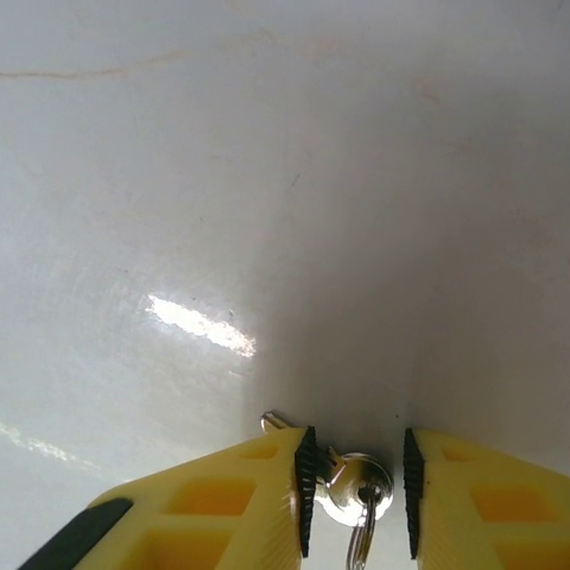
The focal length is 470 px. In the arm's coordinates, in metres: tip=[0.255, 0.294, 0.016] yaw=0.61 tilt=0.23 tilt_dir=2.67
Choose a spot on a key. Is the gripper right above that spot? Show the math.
Key: at (353, 485)
Spot straight below the gripper: (360, 451)
Gap right in the image ≈ -0.001 m
Gap up in the image ≈ -0.007 m
Image right, in the arm's axes = (cos(yaw), sin(yaw)) = (cos(0.61), sin(0.61)) = (0.820, 0.573)
Image up, in the arm's axes = (-sin(yaw), cos(yaw)) = (-0.573, 0.820)
Move = gap right × image right + gap up × image up = -0.001 × (0.820, 0.573) + (-0.007) × (-0.573, 0.820) = (0.003, -0.006) m
New position = tip + move = (0.255, 0.294) + (0.003, -0.006) = (0.258, 0.288) m
Distance to move = √(0.003² + (-0.006)²) = 0.007 m
Lined up (within 0.02 m)? 0.007 < 0.02, so yes
